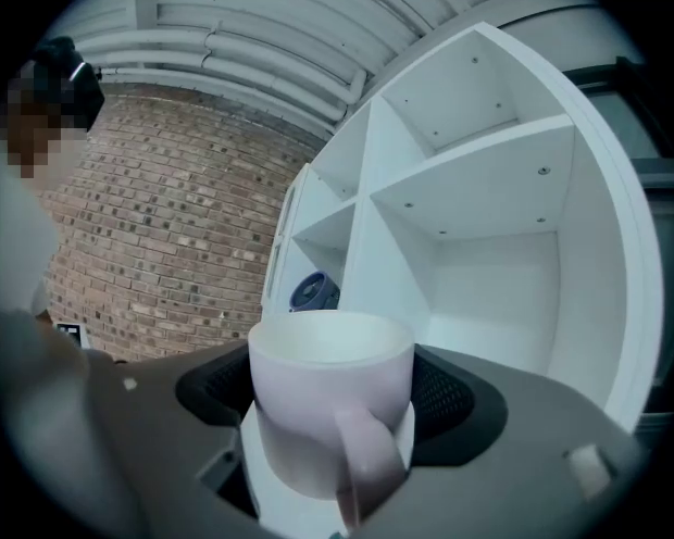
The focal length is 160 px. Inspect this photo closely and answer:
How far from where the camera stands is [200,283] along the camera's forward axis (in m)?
0.75

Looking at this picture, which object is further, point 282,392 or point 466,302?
point 466,302

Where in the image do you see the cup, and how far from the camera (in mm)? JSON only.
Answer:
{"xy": [328, 390], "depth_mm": 44}

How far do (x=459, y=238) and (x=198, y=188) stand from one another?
119.1 centimetres

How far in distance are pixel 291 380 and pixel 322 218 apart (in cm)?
36.5

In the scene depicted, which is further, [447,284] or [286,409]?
[447,284]

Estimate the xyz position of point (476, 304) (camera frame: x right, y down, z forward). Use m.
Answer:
(0.280, 0.072, 0.270)

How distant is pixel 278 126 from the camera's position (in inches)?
36.68

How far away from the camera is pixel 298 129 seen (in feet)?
3.33

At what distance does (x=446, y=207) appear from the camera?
0.714 feet

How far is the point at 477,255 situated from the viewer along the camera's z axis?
28.2 cm

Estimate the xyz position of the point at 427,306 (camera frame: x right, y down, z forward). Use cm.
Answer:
(20.2, 8.4, 33.7)

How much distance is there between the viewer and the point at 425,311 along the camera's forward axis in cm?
33.3

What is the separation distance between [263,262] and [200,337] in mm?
580

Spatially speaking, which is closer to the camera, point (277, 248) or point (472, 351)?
point (472, 351)

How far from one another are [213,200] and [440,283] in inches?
43.81

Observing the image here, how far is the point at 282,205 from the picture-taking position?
98.6 centimetres

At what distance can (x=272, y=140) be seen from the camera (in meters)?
0.92
